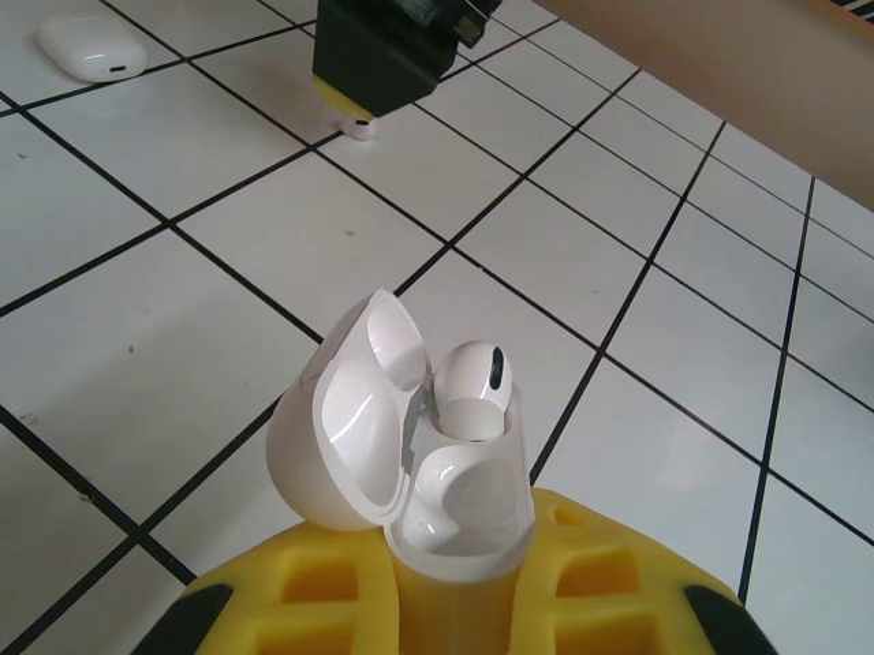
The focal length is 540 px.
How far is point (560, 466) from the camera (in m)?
0.237
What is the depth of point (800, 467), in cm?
28.1
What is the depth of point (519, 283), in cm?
29.8
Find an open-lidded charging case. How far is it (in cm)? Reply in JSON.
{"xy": [359, 457], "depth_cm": 7.4}
